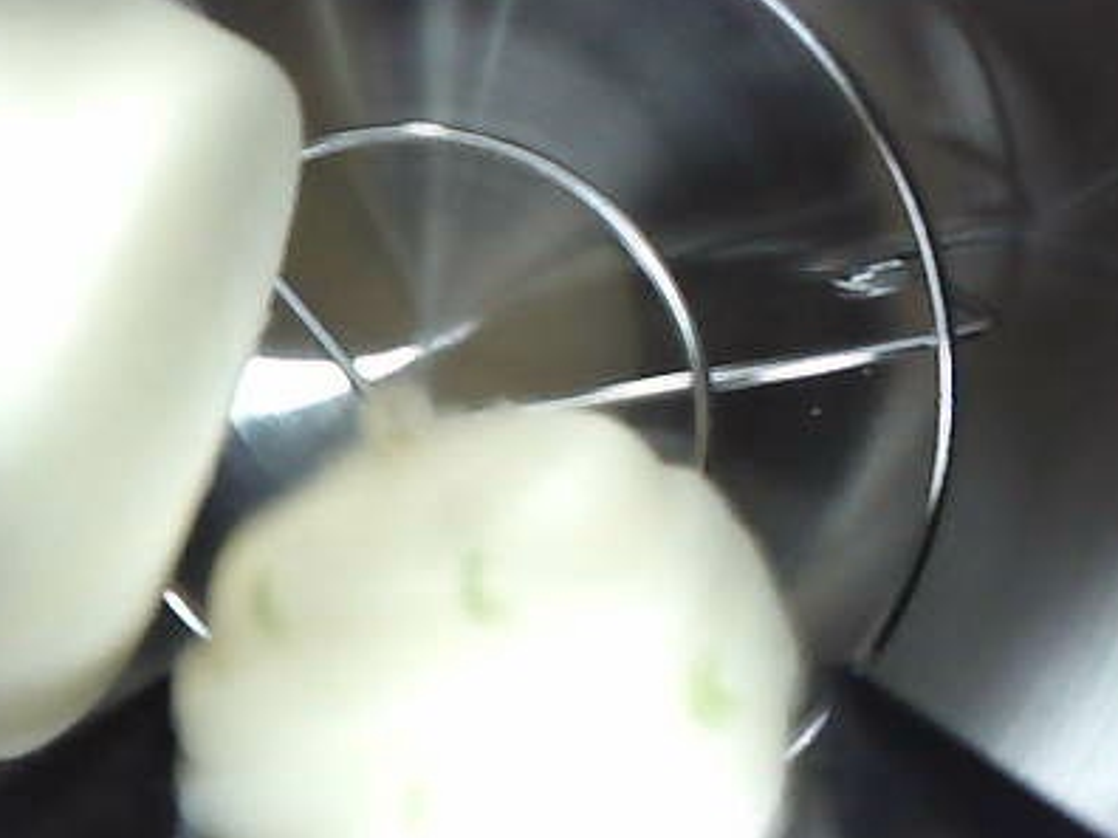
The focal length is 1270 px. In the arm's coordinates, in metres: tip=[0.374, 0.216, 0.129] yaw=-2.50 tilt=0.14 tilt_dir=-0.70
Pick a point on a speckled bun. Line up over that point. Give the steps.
Speckled bun: at (484, 706)
Spot straight below the gripper: (515, 713)
Gap right in the picture ≈ -0.003 m
Gap up in the picture ≈ 0.010 m
Picture right, in the arm's axes = (cos(yaw), sin(yaw)) = (cos(-2.50), sin(-2.50)) = (-0.801, -0.598)
Picture up, in the arm's axes = (-sin(yaw), cos(yaw)) = (0.598, -0.801)
Move = gap right × picture right + gap up × picture up = -0.003 × (-0.801, -0.598) + 0.010 × (0.598, -0.801) = (0.008, -0.006) m
Target = tip + move = (0.374, 0.216) + (0.008, -0.006) = (0.382, 0.210) m
Length of the move = √(0.008² + (-0.006)²) = 0.010 m
Lined up to begin with (within 0.02 m)? 0.010 < 0.02, so yes
